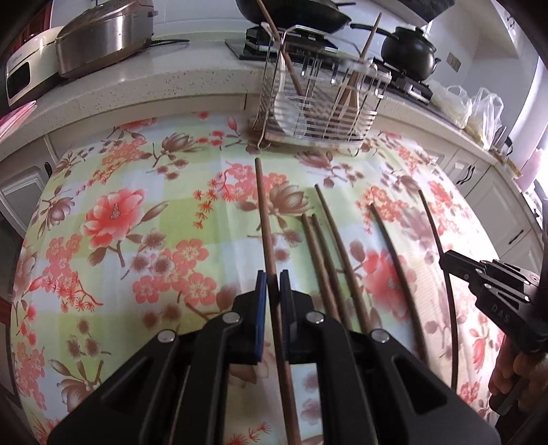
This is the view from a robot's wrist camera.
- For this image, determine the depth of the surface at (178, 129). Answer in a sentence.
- The camera sees the surface at (178, 129) at a depth of 11.1 in.
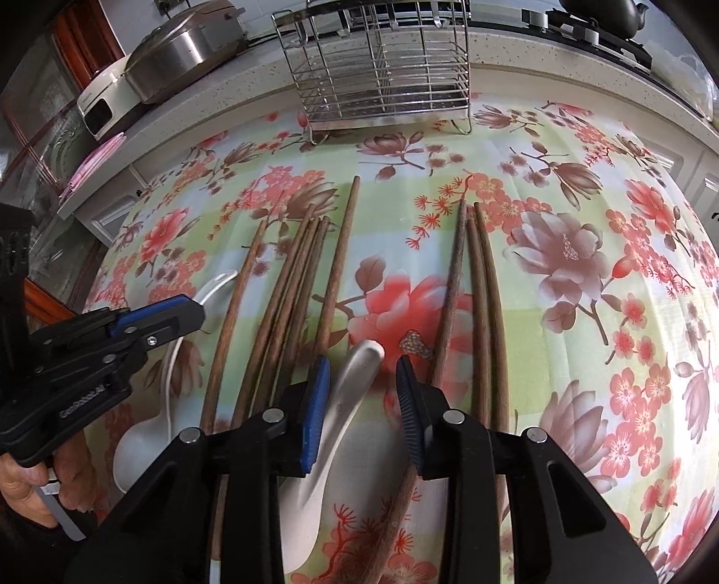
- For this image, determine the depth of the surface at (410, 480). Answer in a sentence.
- The camera sees the surface at (410, 480) at a depth of 4.2 in.
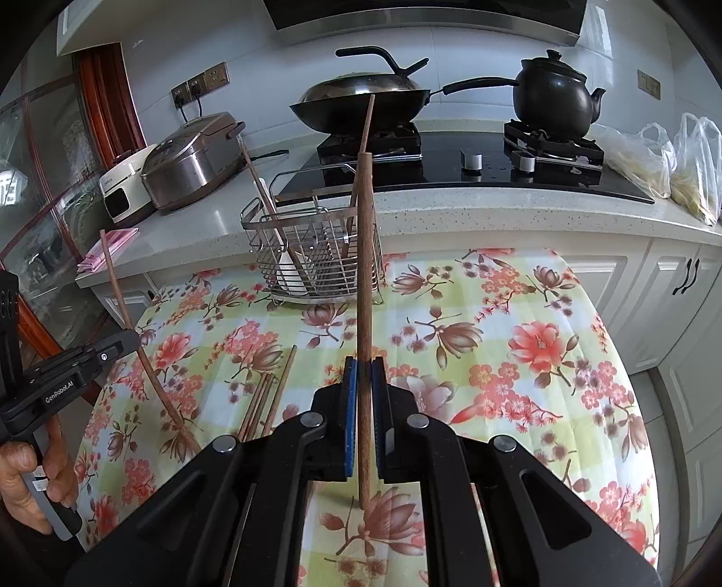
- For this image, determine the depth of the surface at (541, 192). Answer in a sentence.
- The camera sees the surface at (541, 192) at a depth of 14.3 in.
